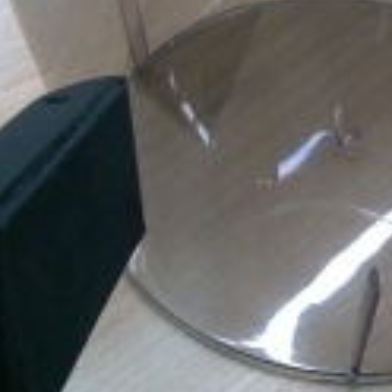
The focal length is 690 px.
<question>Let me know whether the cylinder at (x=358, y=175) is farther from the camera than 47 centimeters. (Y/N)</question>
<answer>N</answer>
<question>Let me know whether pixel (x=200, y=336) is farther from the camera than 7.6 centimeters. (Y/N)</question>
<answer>Y</answer>
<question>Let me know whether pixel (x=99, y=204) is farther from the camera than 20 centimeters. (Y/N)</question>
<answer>N</answer>
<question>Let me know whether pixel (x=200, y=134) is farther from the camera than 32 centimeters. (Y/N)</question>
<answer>N</answer>
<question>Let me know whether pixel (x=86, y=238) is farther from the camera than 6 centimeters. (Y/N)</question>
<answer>Y</answer>
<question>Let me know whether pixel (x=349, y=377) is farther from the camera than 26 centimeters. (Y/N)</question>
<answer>N</answer>
